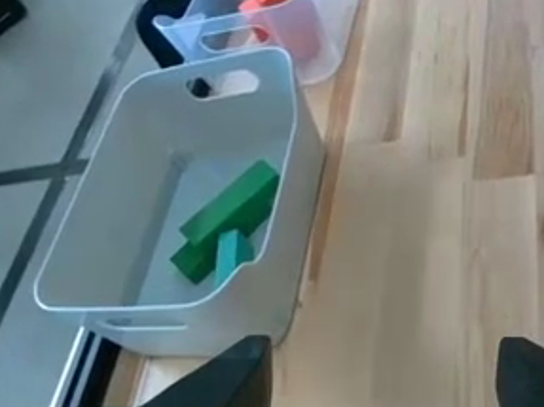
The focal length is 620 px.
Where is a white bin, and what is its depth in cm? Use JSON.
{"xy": [181, 142], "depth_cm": 48.5}
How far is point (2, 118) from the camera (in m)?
2.663
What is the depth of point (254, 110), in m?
0.452
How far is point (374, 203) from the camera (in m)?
0.413
